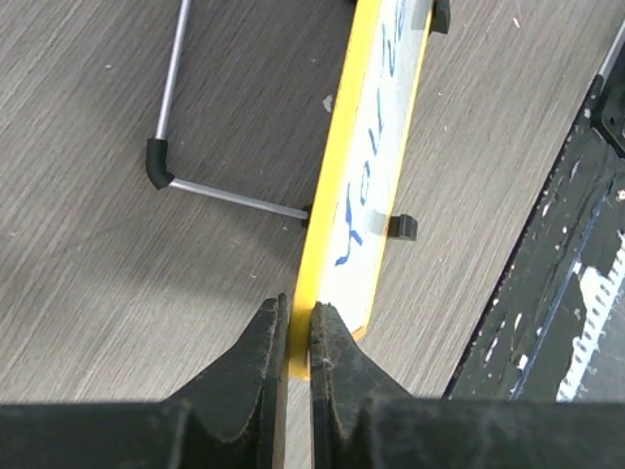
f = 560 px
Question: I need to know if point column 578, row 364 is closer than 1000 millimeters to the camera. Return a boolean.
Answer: true

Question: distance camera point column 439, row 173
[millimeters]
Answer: 398

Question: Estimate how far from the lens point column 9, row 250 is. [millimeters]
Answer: 266

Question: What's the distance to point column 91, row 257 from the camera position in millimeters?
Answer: 285

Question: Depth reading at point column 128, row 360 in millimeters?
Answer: 295

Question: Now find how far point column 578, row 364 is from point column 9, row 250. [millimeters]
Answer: 438

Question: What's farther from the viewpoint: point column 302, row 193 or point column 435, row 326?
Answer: point column 435, row 326

